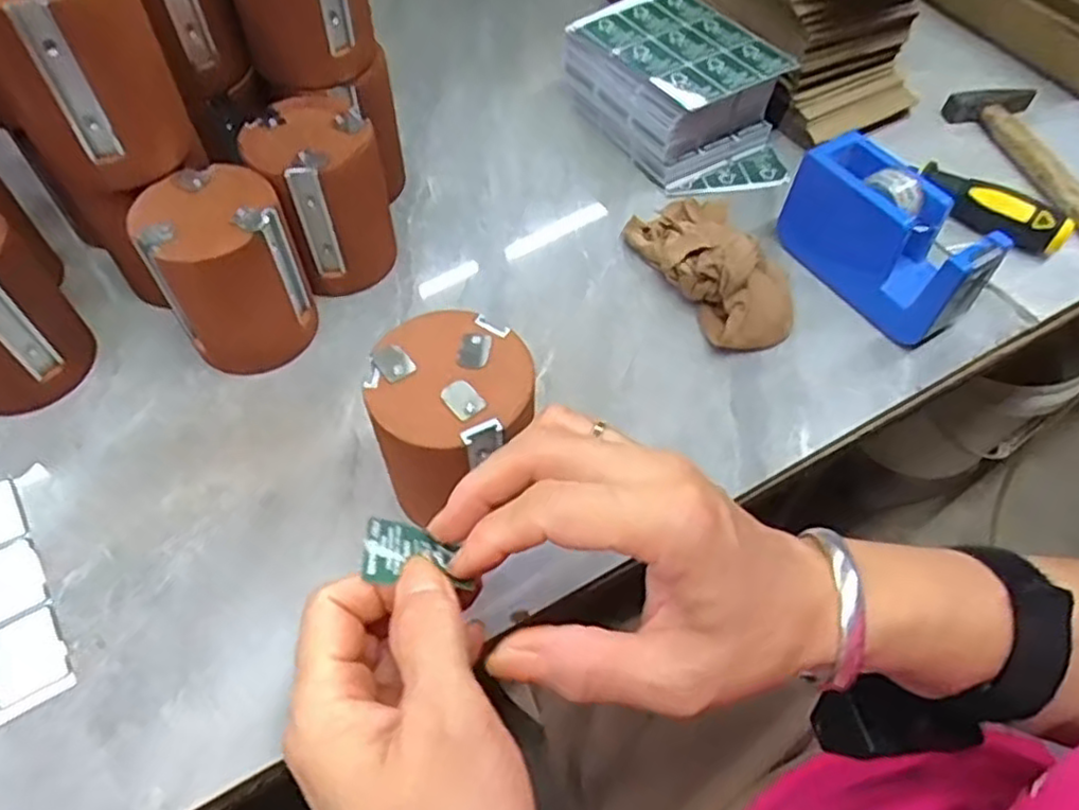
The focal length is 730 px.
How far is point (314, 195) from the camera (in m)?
0.439
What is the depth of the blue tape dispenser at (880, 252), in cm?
47.4
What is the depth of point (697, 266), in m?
0.474
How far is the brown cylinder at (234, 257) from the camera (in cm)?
43.7
